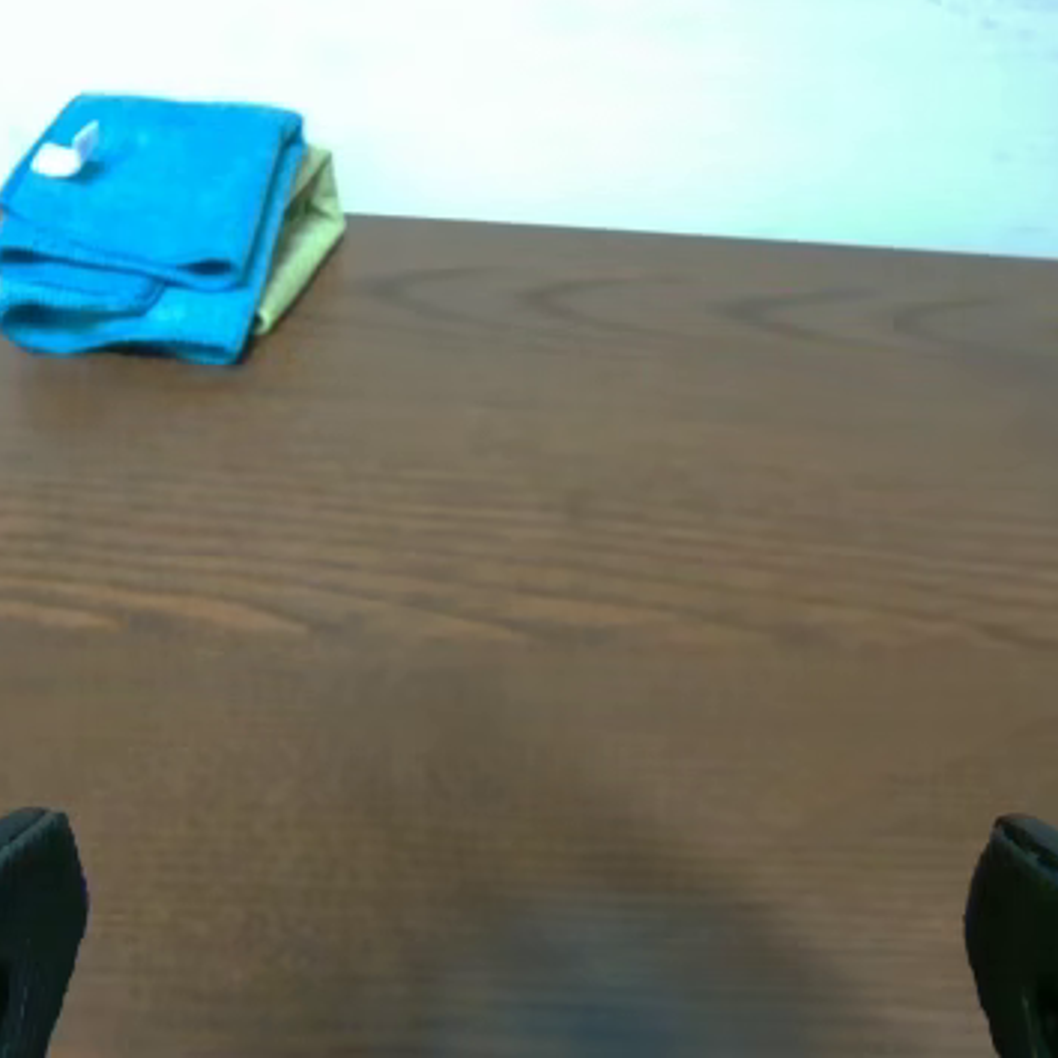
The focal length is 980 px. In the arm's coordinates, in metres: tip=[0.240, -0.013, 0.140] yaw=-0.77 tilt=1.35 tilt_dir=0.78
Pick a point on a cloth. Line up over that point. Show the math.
Cloth: at (135, 240)
Going straight down, the gripper lands: below the picture
Offset right in the picture ≈ -0.162 m
Offset up in the picture ≈ 0.365 m
Picture right, in the arm's axes = (cos(yaw), sin(yaw)) = (cos(-0.77), sin(-0.77)) = (0.718, -0.696)
Picture up, in the arm's axes = (-sin(yaw), cos(yaw)) = (0.696, 0.718)
Move = offset right × picture right + offset up × picture up = -0.162 × (0.718, -0.696) + 0.365 × (0.696, 0.718) = (0.138, 0.375) m
Target = tip + move = (0.240, -0.013) + (0.138, 0.375) = (0.378, 0.362) m
Length of the move = √(0.138² + 0.375²) = 0.400 m
Lined up already (within 0.02 m)? 0.400 ≥ 0.02, so no
